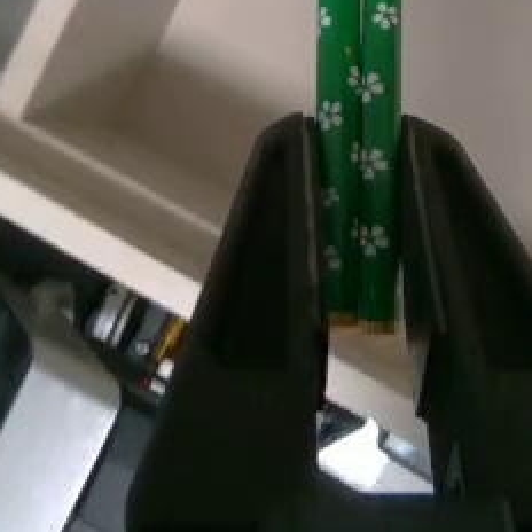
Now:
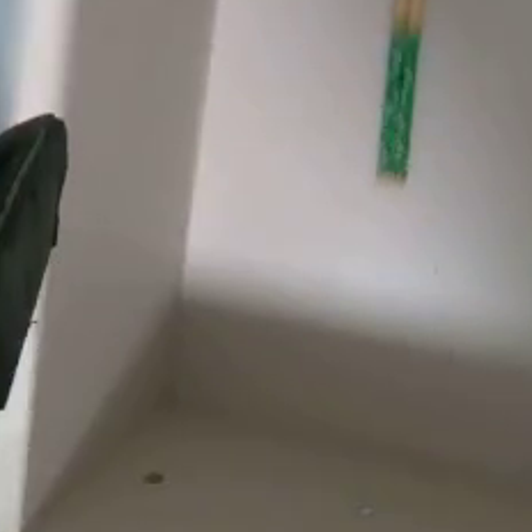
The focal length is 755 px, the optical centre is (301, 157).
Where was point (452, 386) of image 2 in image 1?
hidden
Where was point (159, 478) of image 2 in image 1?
[111, 149]
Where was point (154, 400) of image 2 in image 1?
[111, 116]
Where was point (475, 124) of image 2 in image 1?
out of view
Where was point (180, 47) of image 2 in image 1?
out of view
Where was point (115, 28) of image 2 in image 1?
out of view
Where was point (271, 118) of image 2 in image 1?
out of view
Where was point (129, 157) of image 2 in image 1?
out of view
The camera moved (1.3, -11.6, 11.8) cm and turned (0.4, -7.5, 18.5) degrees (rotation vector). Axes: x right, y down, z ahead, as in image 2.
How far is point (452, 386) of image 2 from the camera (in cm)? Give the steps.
Same point in image 1: hidden, so can't triangulate
Depth: about 37.0 cm
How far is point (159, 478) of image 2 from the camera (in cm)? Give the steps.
Same point in image 1: (111, 149)
Lens distortion: small
With the camera's turn undone = (111, 149) rotated by (-0.4, 7.5, -18.5) degrees = (220, 198)
Shift in y = 198 - 478 = -280 px
Pixels from centre = 198 - 157 = 41 px
Depth = (focal length * move down - pixels from centre * move ahead) / shift = (755 * (-11.6) - 41 * 11.8) / (-280) = (-8758 - 483.8) / (-280) = -9241.8 / (-280) = 33.0 cm
